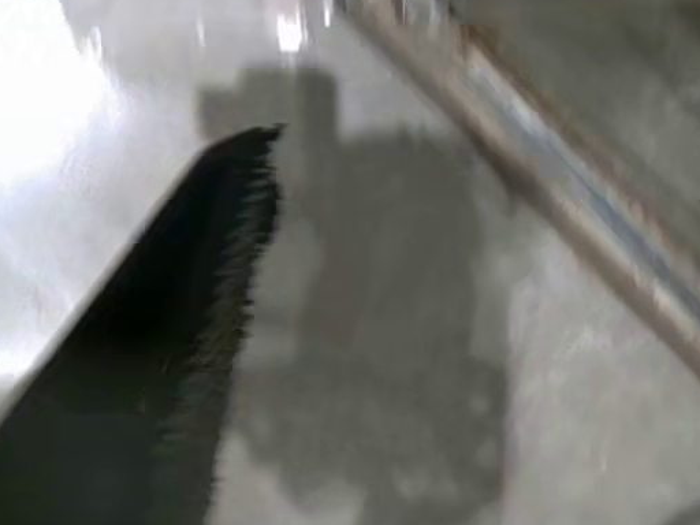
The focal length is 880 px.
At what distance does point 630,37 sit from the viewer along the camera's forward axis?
49.6 centimetres

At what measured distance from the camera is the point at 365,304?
1.696 feet

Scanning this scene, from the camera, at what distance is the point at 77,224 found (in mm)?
466

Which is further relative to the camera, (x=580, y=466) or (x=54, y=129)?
(x=580, y=466)

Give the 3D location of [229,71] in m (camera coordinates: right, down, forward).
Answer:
(-0.064, -0.103, 0.469)

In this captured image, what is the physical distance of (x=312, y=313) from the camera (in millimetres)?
510

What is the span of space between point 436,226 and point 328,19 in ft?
0.441

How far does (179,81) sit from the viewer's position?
0.463 meters

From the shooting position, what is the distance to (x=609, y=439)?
1.889ft

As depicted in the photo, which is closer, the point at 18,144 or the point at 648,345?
the point at 18,144

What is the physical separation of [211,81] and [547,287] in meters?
0.239

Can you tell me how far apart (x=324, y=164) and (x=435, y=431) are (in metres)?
0.179

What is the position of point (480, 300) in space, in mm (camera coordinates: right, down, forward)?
(80, 22, 535)

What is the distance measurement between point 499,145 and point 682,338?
7.26 inches

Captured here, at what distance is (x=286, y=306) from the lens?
0.504 metres

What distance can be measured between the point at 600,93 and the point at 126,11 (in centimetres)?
26.2

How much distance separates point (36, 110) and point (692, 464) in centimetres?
47.0

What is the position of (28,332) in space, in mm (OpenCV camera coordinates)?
(-166, 35, 469)

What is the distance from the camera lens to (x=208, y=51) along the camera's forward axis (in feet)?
1.519

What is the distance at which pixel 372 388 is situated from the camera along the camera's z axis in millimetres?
528
